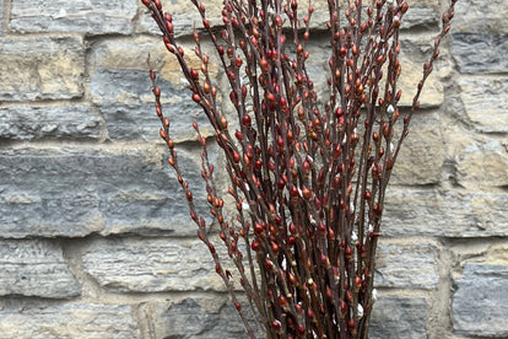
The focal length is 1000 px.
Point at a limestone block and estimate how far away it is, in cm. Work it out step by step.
Position in the image: (152, 265)
Opposite edges: (84, 261), (214, 269)
Span in the image = sqrt((214 - 84)^2 + (269 - 261)^2) = 130 px
True span ≈ 18.8 cm
Distance = focal length * true span / span in the image = 1000 * 18.8 / 130 = 144.6 cm
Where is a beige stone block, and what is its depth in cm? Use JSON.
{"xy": [484, 166], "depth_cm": 142.3}
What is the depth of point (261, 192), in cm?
121.9
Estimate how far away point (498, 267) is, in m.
1.422
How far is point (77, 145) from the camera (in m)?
1.439
